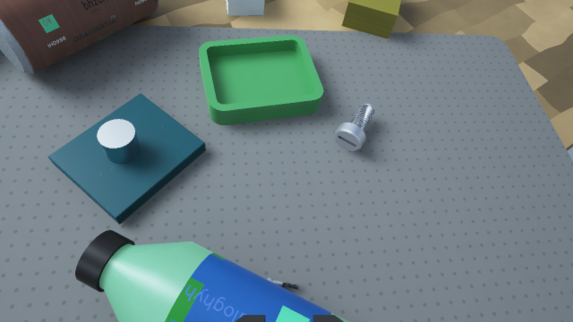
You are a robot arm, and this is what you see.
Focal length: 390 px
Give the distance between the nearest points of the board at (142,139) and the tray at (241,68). approximately 0.9 inches
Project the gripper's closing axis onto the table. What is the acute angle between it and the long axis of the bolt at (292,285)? approximately 9°
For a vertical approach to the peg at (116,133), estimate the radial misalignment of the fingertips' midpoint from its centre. approximately 6.4 inches
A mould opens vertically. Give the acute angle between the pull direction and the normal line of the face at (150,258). approximately 35°
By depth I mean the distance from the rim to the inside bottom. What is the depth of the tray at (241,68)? approximately 0.5 inches
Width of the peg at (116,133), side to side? approximately 0.9 inches
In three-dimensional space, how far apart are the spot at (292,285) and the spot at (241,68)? approximately 7.2 inches
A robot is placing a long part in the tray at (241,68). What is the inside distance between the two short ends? approximately 3.1 inches
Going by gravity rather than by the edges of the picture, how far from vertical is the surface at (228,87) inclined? approximately 90°
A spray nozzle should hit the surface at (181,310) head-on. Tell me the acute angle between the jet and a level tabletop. approximately 76°
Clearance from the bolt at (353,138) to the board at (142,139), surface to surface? approximately 3.8 inches
